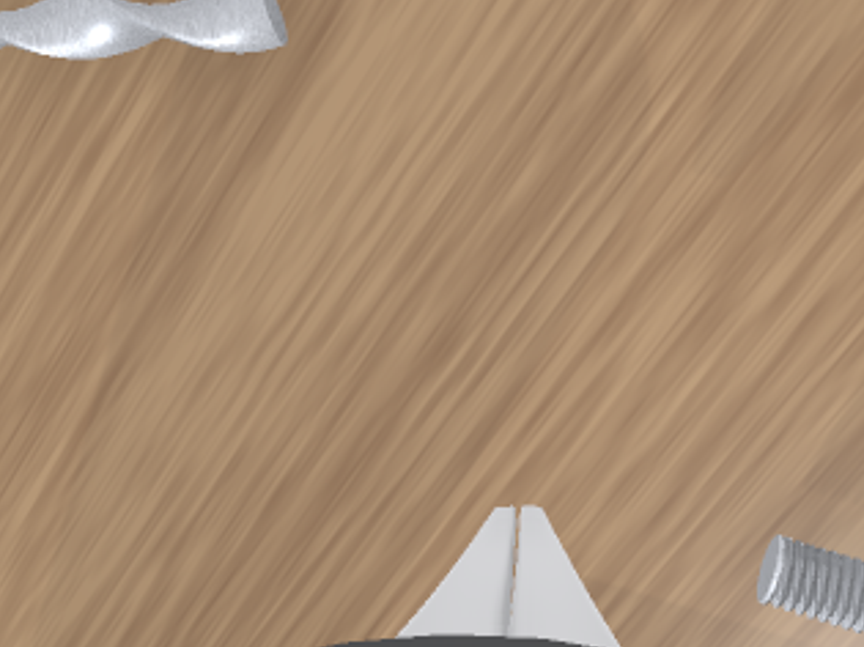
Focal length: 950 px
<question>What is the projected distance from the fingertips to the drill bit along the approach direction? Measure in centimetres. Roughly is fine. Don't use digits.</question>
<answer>five centimetres</answer>
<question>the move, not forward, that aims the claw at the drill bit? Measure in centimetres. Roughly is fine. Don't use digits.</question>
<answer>left: seven centimetres, then up: six centimetres</answer>
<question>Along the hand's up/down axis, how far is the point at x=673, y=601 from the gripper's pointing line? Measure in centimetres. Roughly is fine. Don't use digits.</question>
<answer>down: three centimetres</answer>
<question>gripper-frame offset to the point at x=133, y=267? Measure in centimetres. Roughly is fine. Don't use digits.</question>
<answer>left: seven centimetres, then up: two centimetres, then forward: four centimetres</answer>
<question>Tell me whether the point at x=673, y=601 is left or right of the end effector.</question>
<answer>right</answer>
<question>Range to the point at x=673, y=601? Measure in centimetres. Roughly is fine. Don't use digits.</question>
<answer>seventeen centimetres</answer>
